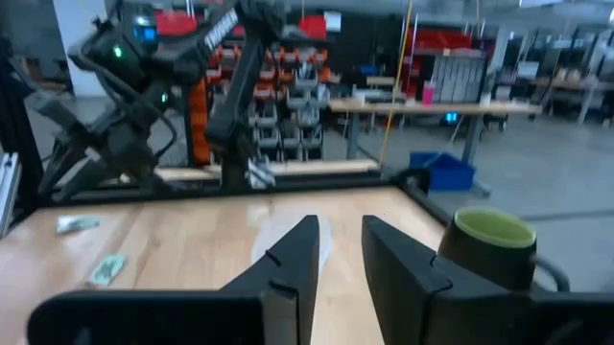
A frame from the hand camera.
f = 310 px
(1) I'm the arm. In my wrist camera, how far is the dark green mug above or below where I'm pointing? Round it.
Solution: 13 centimetres down
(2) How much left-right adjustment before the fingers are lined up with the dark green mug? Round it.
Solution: 18 centimetres right
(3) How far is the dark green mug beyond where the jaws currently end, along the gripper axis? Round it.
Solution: 19 centimetres
